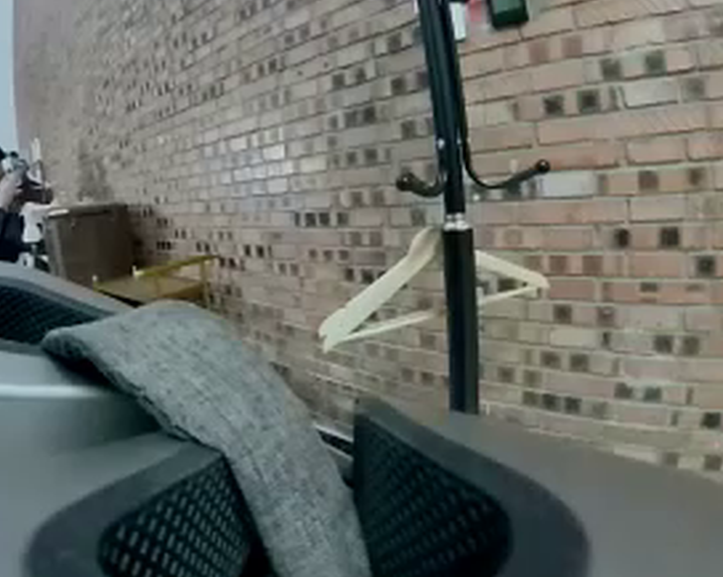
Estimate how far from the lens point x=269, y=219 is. Somewhere near 1.370 m.
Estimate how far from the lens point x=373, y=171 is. Somewhere near 1.088 m.
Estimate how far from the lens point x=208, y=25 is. Somewhere near 1.304 m.
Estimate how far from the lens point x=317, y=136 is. Somewhere near 1.161 m.
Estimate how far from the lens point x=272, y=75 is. Somewhere near 1.192 m.
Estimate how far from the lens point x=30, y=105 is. Somewhere near 3.094 m.
